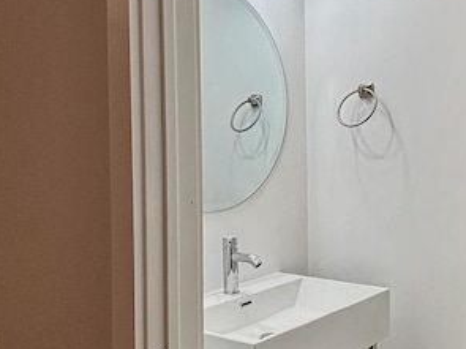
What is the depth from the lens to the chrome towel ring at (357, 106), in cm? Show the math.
Edge pixels: (357, 85), (357, 129)
Actual size across the line of sight ≈ 16.1 cm
Size in the image = 129 - 85 = 44 px
Focal length ≈ 530 px
Distance = focal length * actual size / size in the image = 530 * 16.1 / 44 = 193.9 cm
